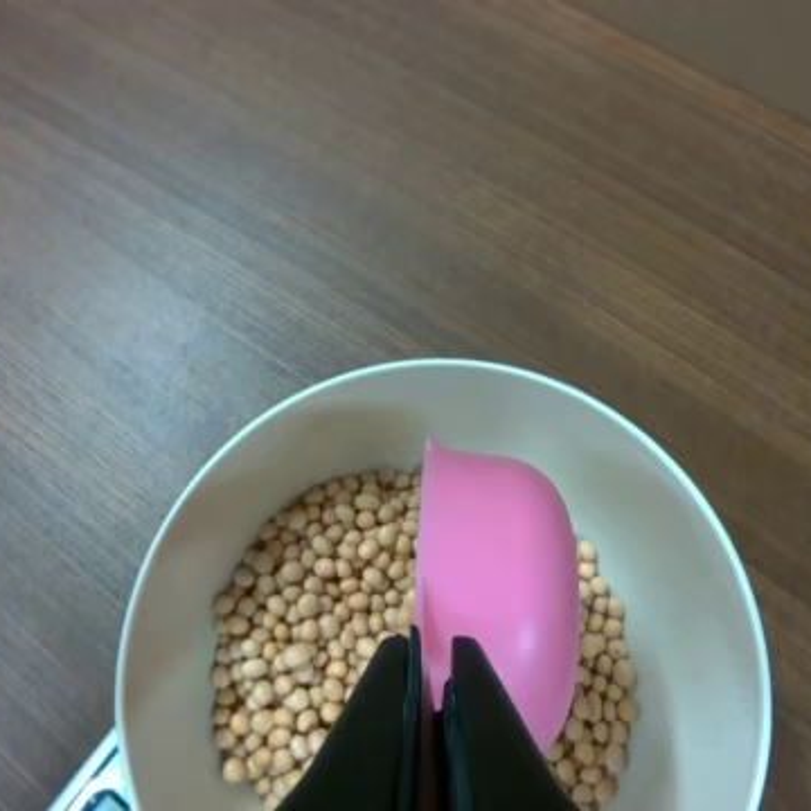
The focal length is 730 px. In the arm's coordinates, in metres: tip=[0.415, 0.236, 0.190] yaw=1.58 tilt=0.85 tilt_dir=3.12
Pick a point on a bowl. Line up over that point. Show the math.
Bowl: pixel (352, 426)
Where the gripper would land: (418, 709)
Error right in the picture ≈ -0.023 m
Error up in the picture ≈ 0.082 m
Picture right, in the arm's axes = (cos(yaw), sin(yaw)) = (cos(1.58), sin(1.58)) = (-0.009, 1.000)
Picture up, in the arm's axes = (-sin(yaw), cos(yaw)) = (-1.000, -0.009)
Move = error right × picture right + error up × picture up = -0.023 × (-0.009, 1.000) + 0.082 × (-1.000, -0.009) = (-0.082, -0.024) m
New position = tip + move = (0.415, 0.236) + (-0.082, -0.024) = (0.333, 0.212) m
Distance to move = √((-0.082)² + (-0.024)²) = 0.085 m
Lined up before the move (within 0.02 m)? 0.085 ≥ 0.02, so no
